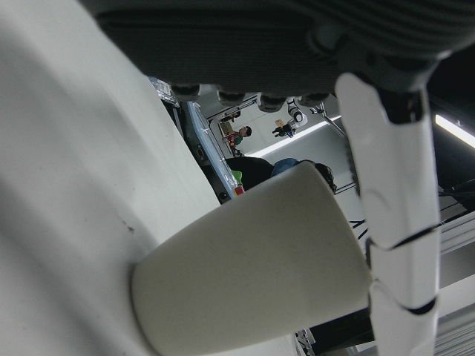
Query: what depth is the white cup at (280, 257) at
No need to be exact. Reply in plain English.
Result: Measured from the camera, the white cup at (280, 257) is 14 centimeters away.
